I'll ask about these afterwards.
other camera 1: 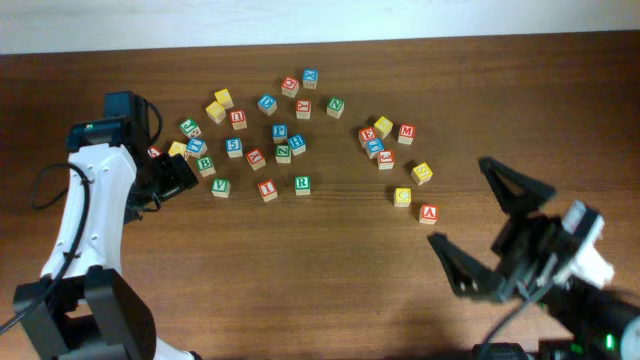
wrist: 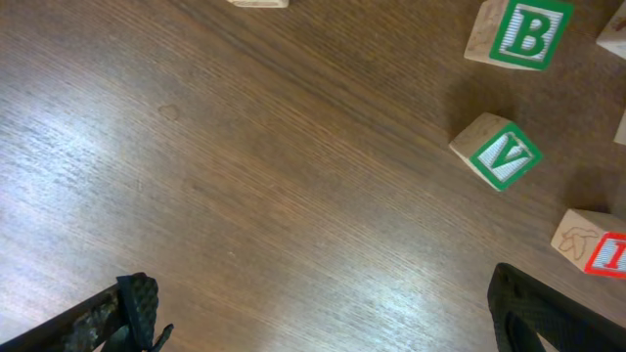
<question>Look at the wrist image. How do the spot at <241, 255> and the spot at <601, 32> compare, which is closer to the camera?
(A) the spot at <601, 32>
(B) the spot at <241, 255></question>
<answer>A</answer>
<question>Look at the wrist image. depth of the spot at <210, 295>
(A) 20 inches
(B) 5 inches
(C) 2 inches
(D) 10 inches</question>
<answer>D</answer>
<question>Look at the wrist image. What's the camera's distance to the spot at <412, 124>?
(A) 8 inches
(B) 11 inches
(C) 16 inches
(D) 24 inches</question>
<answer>A</answer>
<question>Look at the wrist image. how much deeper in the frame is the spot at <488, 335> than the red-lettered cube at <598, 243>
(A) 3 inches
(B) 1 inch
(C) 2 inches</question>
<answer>A</answer>
